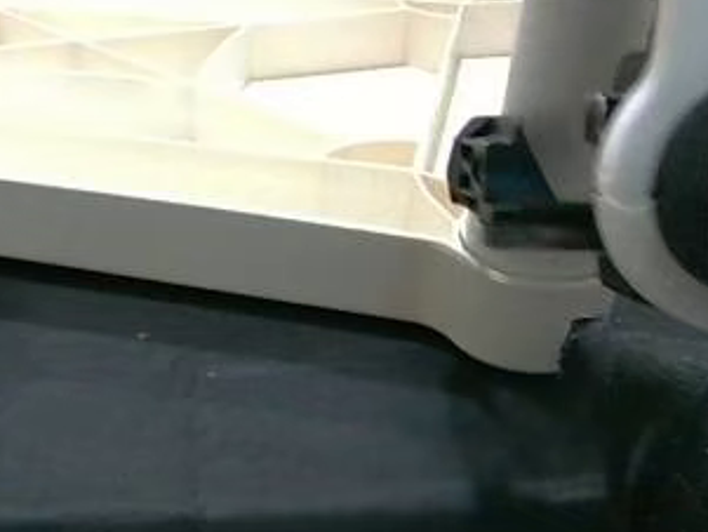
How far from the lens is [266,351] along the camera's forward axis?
0.27 meters

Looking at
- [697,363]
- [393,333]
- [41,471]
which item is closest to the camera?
[697,363]

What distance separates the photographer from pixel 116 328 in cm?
27.6

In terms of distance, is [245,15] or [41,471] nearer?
[41,471]

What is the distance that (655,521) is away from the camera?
0.09m

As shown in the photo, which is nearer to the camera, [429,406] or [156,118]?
[429,406]

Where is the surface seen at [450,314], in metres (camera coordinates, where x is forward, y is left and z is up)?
(0.279, -0.026, -0.014)

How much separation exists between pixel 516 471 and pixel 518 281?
54 millimetres

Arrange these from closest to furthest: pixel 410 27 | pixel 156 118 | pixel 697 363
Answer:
pixel 697 363 → pixel 156 118 → pixel 410 27

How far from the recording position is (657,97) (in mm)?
182

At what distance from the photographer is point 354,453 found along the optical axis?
23.8 cm

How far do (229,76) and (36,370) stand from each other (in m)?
0.23

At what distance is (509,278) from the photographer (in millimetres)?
267

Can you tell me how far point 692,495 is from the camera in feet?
0.28

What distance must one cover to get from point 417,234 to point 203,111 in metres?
0.14

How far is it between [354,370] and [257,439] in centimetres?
4.0

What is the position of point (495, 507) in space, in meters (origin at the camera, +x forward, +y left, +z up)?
(0.228, -0.032, -0.056)

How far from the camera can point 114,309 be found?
284 mm

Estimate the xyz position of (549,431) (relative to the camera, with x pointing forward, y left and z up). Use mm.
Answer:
(251, -48, -42)

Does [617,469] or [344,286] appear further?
[344,286]

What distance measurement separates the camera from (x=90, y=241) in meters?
0.30

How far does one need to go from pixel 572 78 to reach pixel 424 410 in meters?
0.09

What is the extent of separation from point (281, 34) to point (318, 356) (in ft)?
0.82
